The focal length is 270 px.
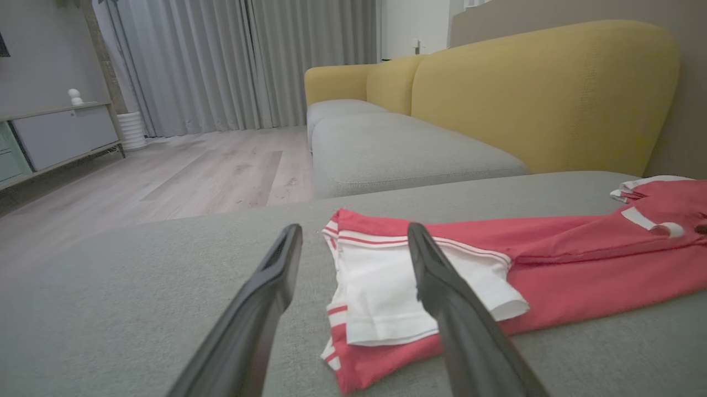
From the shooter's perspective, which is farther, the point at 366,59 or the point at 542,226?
the point at 366,59

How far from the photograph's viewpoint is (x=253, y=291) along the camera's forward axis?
0.071 meters

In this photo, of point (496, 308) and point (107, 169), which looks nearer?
point (496, 308)

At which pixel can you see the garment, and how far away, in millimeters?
[552,258], 240 millimeters

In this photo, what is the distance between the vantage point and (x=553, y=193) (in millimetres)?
410

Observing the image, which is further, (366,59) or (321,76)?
(366,59)

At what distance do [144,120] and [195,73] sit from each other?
89.2 centimetres

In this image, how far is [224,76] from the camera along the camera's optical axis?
320.3cm

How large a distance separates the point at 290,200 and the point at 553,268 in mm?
1258

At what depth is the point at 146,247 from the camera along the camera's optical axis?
34.1 centimetres

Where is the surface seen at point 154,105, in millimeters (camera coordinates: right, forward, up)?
(-2430, 3211, 1282)

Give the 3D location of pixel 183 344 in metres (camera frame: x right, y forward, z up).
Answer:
(-0.131, 0.202, -0.103)

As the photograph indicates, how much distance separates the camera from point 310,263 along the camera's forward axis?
0.916 ft

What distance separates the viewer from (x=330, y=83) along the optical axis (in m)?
2.601

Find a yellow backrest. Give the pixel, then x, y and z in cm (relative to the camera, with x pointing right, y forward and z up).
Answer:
(552, 87), at (50.2, 66.1, 30.9)

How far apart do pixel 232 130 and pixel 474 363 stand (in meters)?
3.833

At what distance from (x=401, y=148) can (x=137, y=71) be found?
12.378 ft

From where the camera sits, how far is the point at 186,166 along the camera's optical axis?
2.039 meters

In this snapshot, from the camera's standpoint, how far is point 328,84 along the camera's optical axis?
2.605 metres
